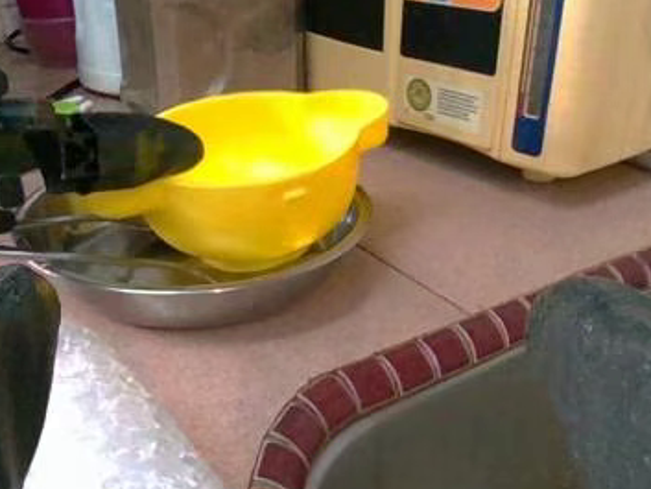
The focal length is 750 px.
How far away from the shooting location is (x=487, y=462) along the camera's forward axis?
0.330 m

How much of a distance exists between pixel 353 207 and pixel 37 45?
0.491m

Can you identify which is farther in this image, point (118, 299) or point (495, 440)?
point (495, 440)

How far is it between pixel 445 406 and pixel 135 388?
0.139 meters

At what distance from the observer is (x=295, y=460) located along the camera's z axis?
242mm

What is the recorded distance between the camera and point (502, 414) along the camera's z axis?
1.059ft

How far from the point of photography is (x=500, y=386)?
31.5 centimetres

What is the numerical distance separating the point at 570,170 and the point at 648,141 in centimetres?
6.4

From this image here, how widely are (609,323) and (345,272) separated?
263 mm

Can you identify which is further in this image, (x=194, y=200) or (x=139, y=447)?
(x=194, y=200)

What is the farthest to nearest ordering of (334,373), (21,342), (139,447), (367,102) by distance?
(367,102) → (334,373) → (139,447) → (21,342)

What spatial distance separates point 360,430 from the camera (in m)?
0.269

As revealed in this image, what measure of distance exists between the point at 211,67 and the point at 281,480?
327 mm

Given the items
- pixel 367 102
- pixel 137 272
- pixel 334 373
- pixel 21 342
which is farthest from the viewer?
pixel 367 102

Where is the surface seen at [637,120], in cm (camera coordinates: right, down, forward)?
(16.4, -6.5, 41.2)

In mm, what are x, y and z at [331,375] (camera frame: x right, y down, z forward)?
(1, 49, 276)

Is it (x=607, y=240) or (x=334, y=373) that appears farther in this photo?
(x=607, y=240)

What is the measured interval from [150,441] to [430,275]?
7.52 inches

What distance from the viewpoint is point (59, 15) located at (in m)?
0.680

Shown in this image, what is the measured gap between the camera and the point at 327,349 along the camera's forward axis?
0.959 ft

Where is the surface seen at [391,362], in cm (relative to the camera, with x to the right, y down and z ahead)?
(2.5, 4.5, 28.7)

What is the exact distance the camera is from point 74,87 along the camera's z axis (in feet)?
2.102

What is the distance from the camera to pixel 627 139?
0.413m
